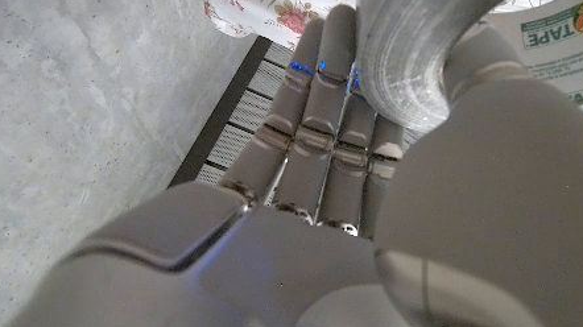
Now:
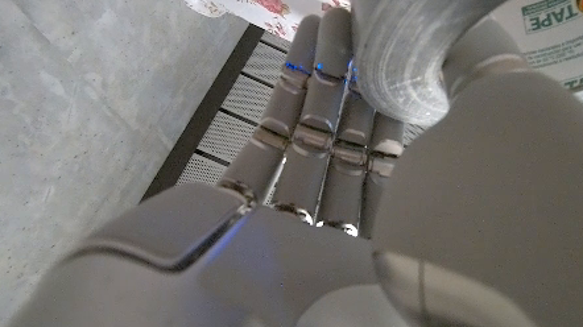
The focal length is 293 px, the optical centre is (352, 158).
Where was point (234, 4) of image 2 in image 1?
[261, 26]
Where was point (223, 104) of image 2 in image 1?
[230, 118]
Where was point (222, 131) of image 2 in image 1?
[229, 143]
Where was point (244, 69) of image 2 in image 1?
[249, 85]
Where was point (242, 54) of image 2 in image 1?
[247, 72]
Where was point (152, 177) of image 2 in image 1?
[166, 185]
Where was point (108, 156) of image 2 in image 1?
[133, 164]
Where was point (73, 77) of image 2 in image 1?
[113, 90]
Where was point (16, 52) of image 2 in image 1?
[75, 67]
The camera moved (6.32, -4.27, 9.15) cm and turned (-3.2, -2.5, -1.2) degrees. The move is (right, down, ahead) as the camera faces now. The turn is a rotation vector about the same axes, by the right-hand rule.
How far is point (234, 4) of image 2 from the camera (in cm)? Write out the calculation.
Match in image 1: (261, 26)
Lens distortion: small, but non-square pixels can throw off triangulation
Estimated depth ≈ 61.3 cm
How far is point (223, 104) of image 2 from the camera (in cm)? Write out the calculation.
Match in image 1: (230, 118)
Lens distortion: small
Corrected for the turn = (230, 118) rotated by (3.2, 2.5, 1.2) degrees = (245, 100)
Shift in x = 245 - 223 = 22 px
Pixels from centre = 245 - 352 = -107 px
Depth = (focal length * move right - pixels from centre * move ahead) / shift = (293 * 6.32 - (-107) * 9.15) / 22 = (1851.76 - (-979.05)) / 22 = 2830.81 / 22 = 128.7 cm
